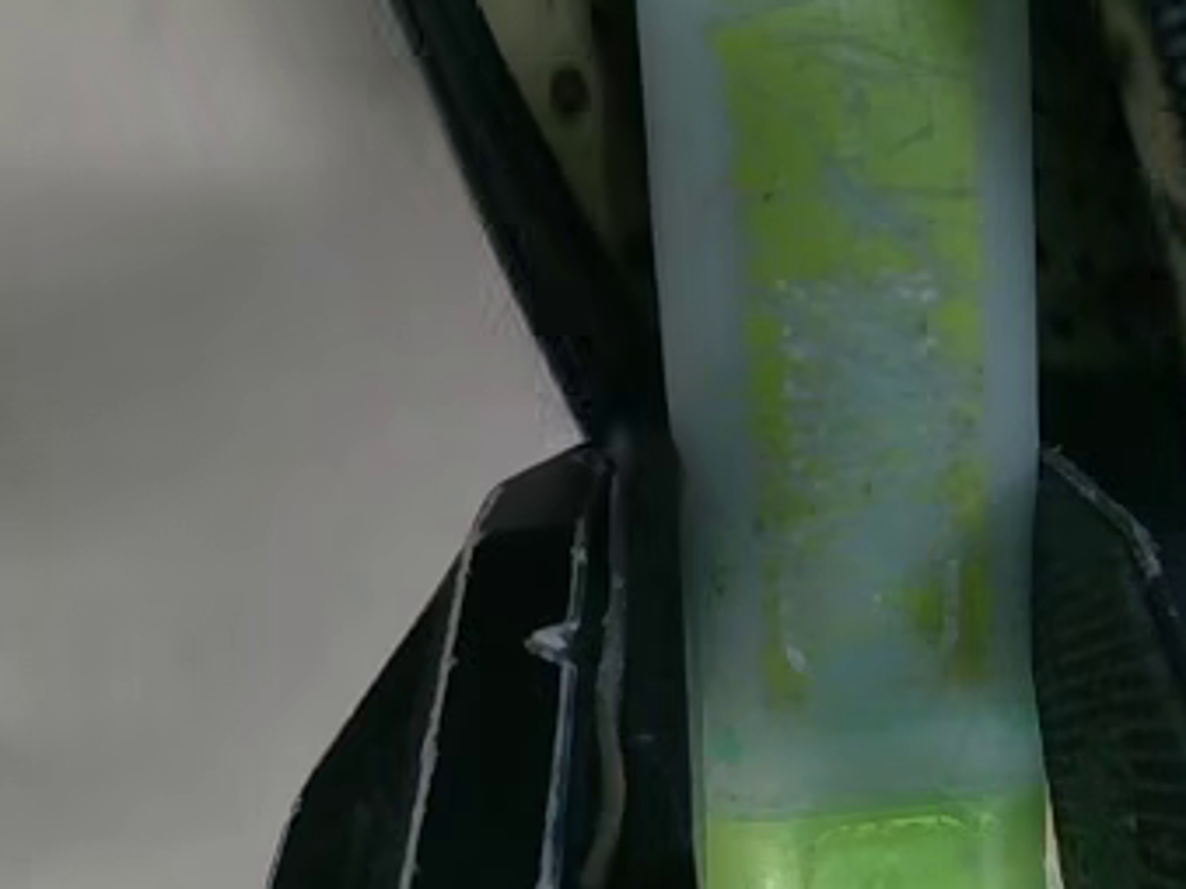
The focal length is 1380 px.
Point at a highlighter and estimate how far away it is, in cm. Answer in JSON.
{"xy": [837, 341], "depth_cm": 8.6}
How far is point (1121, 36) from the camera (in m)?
0.08
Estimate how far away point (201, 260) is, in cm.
12.0
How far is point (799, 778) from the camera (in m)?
0.09
